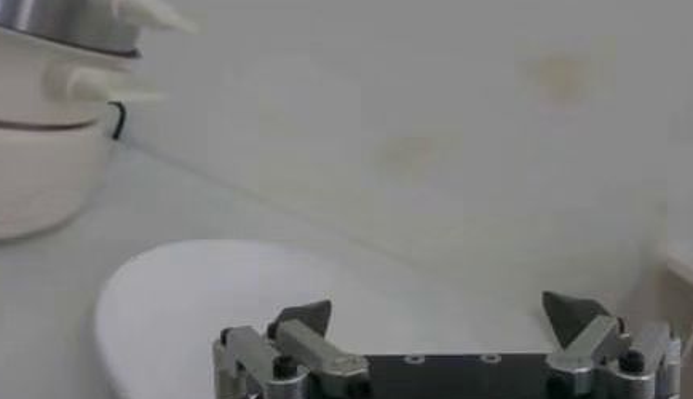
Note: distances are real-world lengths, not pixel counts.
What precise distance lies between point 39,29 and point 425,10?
0.464 metres

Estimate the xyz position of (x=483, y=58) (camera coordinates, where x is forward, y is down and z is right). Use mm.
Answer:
(677, -188, 182)

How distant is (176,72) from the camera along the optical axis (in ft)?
2.332

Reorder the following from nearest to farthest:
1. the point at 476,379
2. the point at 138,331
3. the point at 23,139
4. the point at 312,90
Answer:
the point at 476,379 → the point at 138,331 → the point at 23,139 → the point at 312,90

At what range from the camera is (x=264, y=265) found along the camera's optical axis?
48.4 centimetres

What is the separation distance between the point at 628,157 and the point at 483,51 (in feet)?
0.826

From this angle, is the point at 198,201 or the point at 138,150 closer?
the point at 198,201

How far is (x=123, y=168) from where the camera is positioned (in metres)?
0.644

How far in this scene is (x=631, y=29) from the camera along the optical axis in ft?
2.154

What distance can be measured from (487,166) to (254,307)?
0.399 metres

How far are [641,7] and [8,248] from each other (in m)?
0.736

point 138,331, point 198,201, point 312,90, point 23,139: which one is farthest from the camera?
point 312,90

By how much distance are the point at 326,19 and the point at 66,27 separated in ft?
1.287

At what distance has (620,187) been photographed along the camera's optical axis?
69.4cm

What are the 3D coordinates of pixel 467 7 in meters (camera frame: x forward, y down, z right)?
(0.668, -0.252, 0.158)

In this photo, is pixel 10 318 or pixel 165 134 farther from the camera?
pixel 165 134

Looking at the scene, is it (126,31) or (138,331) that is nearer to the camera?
(138,331)

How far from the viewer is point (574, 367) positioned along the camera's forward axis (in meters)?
0.148

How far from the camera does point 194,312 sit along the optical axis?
0.388 meters

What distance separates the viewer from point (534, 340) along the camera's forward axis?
622 mm

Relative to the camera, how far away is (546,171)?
0.697 meters

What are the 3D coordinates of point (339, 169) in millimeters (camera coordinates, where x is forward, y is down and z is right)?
(715, -40, -7)

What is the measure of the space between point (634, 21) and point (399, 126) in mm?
347
